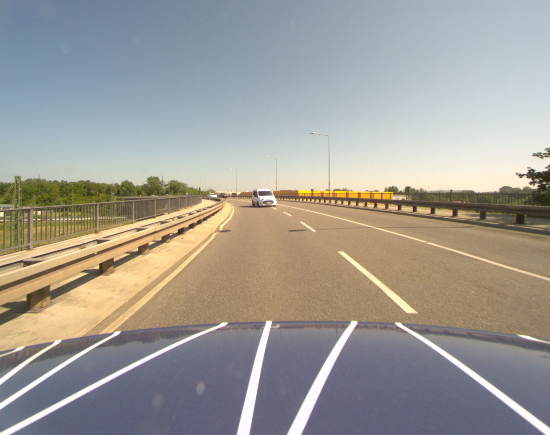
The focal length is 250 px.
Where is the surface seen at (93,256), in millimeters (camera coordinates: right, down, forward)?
(-3135, 666, 4355)

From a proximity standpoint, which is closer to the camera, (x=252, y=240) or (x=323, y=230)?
(x=252, y=240)

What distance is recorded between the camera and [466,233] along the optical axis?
28.3 ft

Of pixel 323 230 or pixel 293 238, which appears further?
pixel 323 230

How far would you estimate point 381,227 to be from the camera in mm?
10473

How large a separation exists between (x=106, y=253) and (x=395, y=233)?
336 inches

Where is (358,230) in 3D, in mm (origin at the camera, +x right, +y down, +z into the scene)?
(3189, 469, 9839)

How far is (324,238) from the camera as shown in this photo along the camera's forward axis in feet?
28.1

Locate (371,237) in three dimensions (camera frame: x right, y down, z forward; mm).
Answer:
(3167, 621, 8461)

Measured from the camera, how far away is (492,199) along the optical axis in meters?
12.6

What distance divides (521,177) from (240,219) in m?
16.5

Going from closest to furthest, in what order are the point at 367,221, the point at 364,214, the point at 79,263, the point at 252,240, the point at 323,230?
1. the point at 79,263
2. the point at 252,240
3. the point at 323,230
4. the point at 367,221
5. the point at 364,214

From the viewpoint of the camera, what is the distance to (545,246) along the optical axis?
6.76 m

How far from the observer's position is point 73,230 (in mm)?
7233

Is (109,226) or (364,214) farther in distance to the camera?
(364,214)

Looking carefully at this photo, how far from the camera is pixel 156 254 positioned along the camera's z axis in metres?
6.38

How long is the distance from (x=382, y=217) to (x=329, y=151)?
20250mm

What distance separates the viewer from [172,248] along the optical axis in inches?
280

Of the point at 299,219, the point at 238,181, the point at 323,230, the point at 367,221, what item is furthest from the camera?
the point at 238,181

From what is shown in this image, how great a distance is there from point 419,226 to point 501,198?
521 centimetres

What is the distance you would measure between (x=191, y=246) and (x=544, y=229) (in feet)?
37.3

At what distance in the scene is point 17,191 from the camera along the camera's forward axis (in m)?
24.6

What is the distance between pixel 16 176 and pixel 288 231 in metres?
30.0
